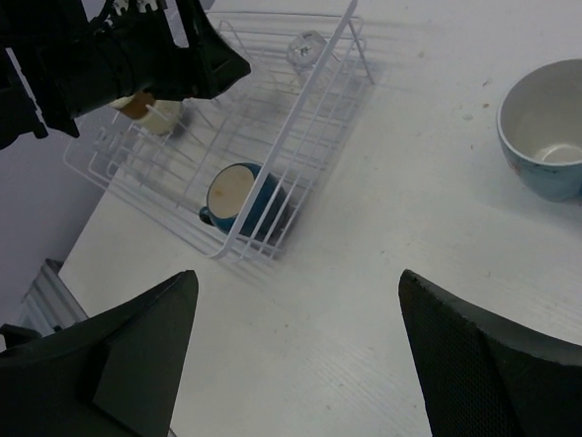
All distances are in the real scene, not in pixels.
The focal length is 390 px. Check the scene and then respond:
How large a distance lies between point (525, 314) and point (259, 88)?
0.45m

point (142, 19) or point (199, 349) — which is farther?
point (199, 349)

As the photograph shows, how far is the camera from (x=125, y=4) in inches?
13.97

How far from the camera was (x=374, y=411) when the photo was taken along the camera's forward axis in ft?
1.14

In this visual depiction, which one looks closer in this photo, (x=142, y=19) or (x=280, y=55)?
(x=142, y=19)

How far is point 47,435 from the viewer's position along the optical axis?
65 mm

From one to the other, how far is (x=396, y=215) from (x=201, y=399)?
0.31 metres

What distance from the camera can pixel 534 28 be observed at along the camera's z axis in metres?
0.38

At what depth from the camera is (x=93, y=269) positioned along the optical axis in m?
0.66

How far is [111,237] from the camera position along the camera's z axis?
2.159 ft

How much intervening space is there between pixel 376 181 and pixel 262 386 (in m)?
0.25

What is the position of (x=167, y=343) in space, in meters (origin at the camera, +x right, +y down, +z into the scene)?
(-0.037, 0.038, 0.117)

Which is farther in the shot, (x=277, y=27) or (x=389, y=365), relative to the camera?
(x=277, y=27)

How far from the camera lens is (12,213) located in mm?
679

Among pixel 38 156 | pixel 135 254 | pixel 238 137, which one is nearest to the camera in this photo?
pixel 238 137

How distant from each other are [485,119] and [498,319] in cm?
34.2

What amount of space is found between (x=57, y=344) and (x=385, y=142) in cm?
40.1

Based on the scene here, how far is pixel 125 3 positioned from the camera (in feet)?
1.16

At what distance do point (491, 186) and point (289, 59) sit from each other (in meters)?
0.25

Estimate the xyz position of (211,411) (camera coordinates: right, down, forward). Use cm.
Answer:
(-9.0, 22.1, 44.1)

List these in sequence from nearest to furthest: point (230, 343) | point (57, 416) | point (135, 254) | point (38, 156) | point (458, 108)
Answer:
point (57, 416)
point (458, 108)
point (230, 343)
point (135, 254)
point (38, 156)

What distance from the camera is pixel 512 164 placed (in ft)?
0.92

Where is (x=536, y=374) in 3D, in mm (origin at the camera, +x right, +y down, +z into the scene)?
(41, 26, 63)
